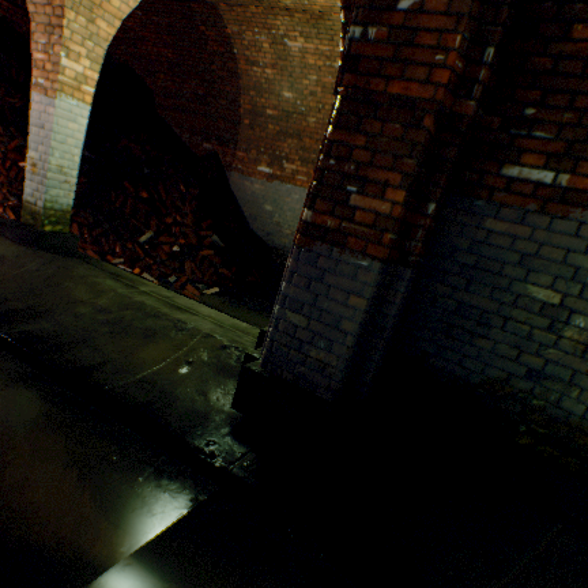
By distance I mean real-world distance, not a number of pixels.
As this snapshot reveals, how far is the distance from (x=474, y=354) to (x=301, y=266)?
1.49 metres

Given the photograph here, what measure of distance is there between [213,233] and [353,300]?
6513 millimetres

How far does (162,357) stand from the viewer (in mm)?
3961

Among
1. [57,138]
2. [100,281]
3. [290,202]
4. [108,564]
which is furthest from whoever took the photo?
[290,202]

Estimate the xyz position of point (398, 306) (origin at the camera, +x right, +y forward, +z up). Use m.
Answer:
(0.78, 3.36, -0.12)

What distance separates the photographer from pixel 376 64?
300 cm

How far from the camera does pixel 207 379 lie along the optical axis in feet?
12.4

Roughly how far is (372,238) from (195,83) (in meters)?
8.59

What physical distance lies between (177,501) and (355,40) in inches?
123

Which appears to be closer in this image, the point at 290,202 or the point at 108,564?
the point at 108,564

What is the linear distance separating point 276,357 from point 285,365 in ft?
0.31

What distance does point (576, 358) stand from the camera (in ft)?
9.92

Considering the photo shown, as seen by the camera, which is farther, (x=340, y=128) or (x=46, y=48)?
(x=46, y=48)

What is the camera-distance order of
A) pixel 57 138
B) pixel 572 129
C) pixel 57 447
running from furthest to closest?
pixel 57 138 > pixel 572 129 > pixel 57 447

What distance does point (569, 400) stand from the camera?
9.92ft

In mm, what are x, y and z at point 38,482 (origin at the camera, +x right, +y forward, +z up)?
(-1460, 2308, -1078)

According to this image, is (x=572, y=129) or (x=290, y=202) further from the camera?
(x=290, y=202)

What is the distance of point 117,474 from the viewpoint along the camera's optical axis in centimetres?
257

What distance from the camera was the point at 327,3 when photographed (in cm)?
686

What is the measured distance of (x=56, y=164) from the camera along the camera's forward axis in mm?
5540

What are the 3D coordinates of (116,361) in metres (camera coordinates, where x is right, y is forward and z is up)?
(-1.59, 3.77, -0.61)

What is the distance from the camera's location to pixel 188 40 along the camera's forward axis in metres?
9.39

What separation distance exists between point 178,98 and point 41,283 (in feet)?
23.3
